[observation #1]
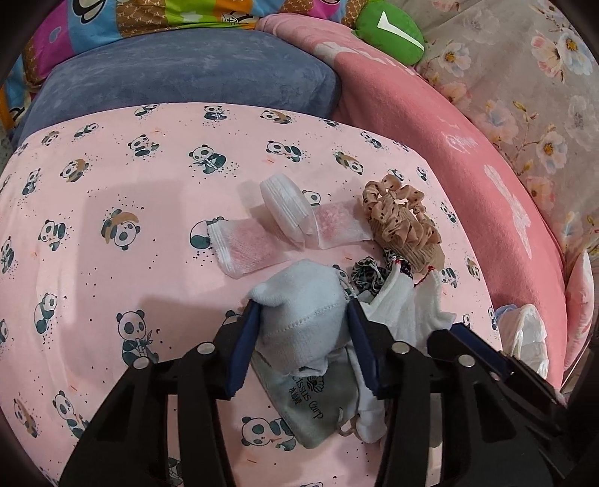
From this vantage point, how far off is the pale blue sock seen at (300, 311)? 10.1 centimetres
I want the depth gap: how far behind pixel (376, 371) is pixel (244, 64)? 26.1 centimetres
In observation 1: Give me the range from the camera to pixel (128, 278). 11.2 centimetres
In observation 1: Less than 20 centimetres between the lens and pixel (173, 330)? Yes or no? Yes
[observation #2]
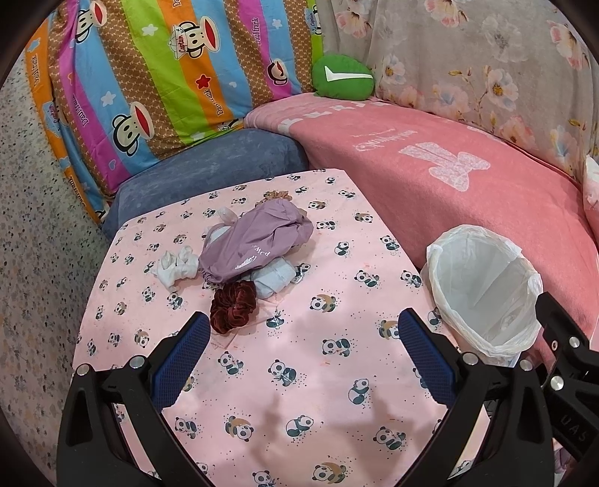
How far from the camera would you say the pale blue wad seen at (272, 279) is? 30.2 centimetres
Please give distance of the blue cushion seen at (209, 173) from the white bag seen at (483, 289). 82.7 centimetres
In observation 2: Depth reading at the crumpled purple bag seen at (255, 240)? 33.3 centimetres
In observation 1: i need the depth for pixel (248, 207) 16.5 centimetres
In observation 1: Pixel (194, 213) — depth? 14.8 centimetres
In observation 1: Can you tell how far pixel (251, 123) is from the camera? 21.4 centimetres
